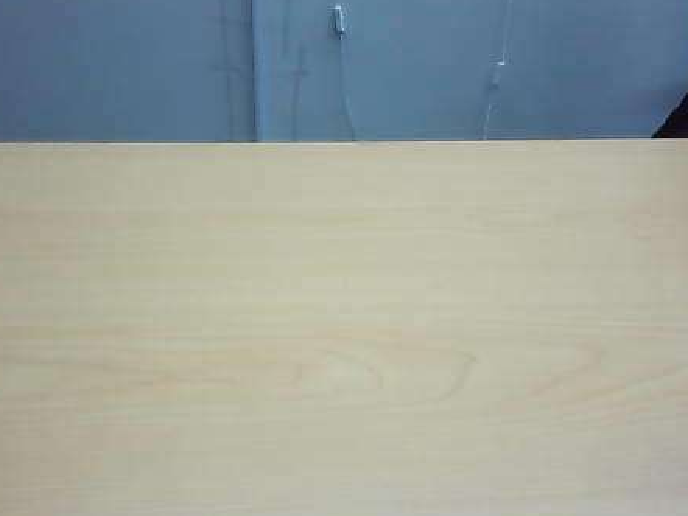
Q: Give me the depth of the spot at pixel (582, 69). Answer in cm. Return JSON.
A: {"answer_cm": 200.1}
Q: Give me the depth of the spot at pixel (495, 94). Answer in cm. Return JSON.
A: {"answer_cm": 201.4}
Q: Give me the depth of the spot at pixel (526, 274). Answer in cm. Return JSON.
A: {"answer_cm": 49.1}
Q: Give me the depth of the spot at pixel (78, 364). Answer in cm. Return JSON.
A: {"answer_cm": 38.4}
Q: Give me the depth of the spot at pixel (526, 146). Answer in cm. Return JSON.
A: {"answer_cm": 73.7}
Q: Give me the depth of the spot at pixel (111, 471). Answer in cm. Return JSON.
A: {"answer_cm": 31.3}
Q: Please tell me the depth of the spot at pixel (78, 412) as seen from the camera. Answer in cm. Return JSON.
A: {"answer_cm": 34.8}
